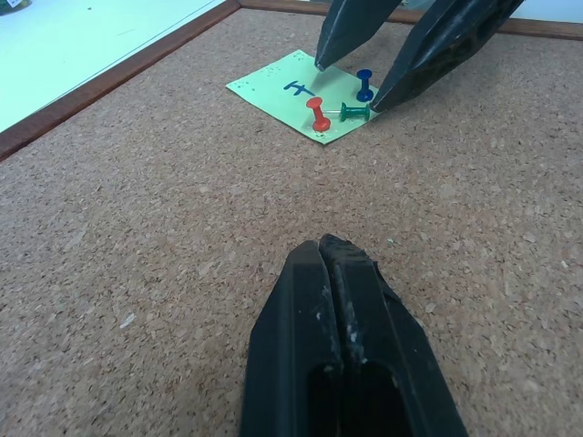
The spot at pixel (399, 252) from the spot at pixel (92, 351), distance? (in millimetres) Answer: About 89 mm.
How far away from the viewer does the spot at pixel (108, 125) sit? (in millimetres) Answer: About 168 mm.
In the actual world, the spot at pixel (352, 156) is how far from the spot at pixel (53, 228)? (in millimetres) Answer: About 112 mm.
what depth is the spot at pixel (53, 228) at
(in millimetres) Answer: About 125 mm.
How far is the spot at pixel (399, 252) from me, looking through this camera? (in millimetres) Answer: About 107 mm.
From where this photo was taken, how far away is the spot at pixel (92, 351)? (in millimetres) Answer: About 93 mm.
